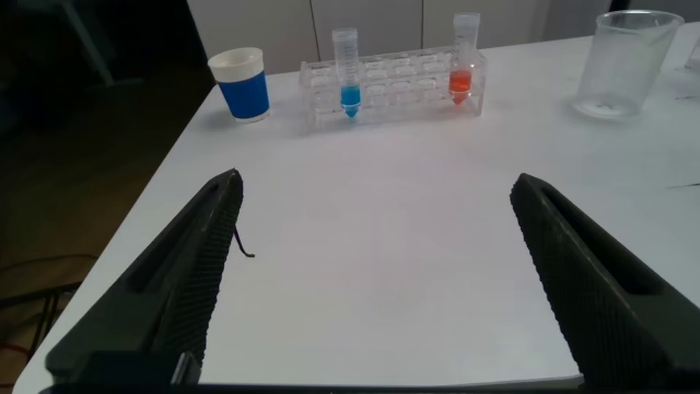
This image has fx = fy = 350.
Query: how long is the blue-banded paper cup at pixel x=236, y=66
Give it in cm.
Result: 10.7 cm.
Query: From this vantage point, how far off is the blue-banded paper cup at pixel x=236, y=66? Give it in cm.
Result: 47.1 cm.
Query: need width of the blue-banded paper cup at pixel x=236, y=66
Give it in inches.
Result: 2.5 in.
